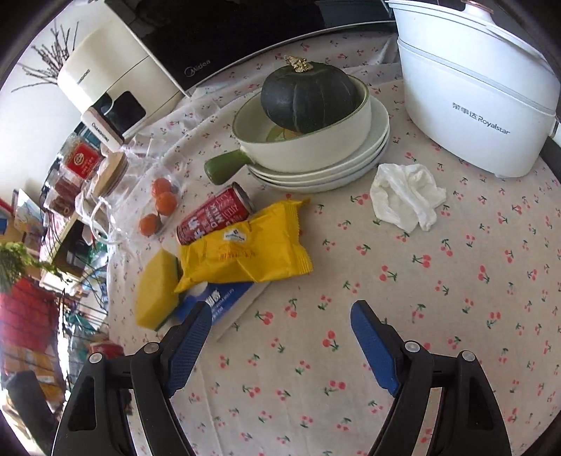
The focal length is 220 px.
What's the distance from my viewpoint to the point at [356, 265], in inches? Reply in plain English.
The point at [356, 265] lies at roughly 7.0 inches from the camera.
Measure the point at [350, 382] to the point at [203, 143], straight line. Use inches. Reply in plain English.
The Euclidean distance from the point at [350, 382] to the point at [203, 143] measures 15.8 inches.
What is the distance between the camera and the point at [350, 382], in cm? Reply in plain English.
The distance between the lens and the point at [350, 382] is 14.2 centimeters.
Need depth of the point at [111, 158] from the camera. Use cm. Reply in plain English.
From the viewpoint of this photo, the point at [111, 158] is 34.1 centimeters away.
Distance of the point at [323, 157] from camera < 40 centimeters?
Yes
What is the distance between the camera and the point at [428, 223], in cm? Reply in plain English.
Seen from the camera, the point at [428, 223] lies at a depth of 15.6 centimeters.
